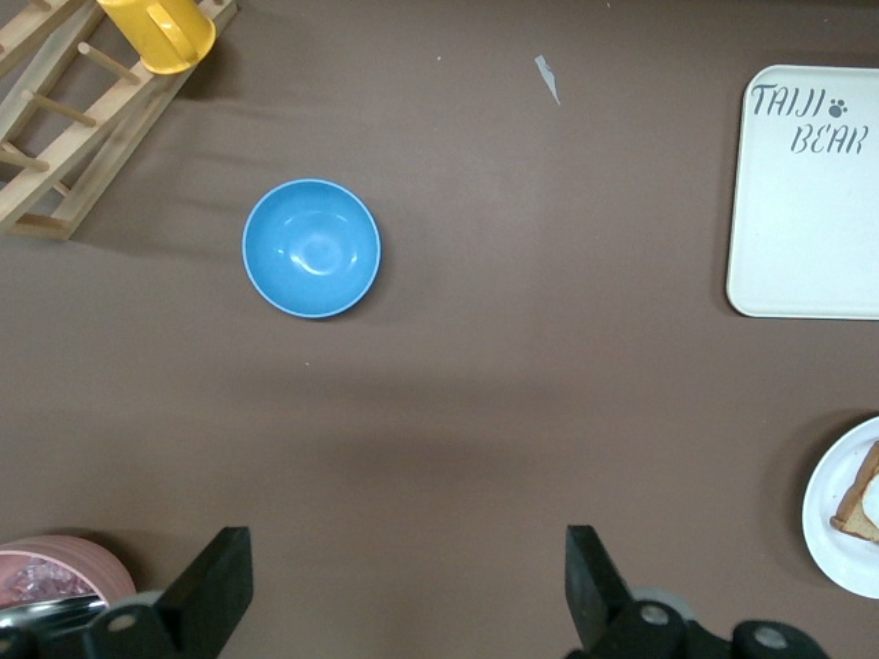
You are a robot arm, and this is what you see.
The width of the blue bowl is 13.4cm.
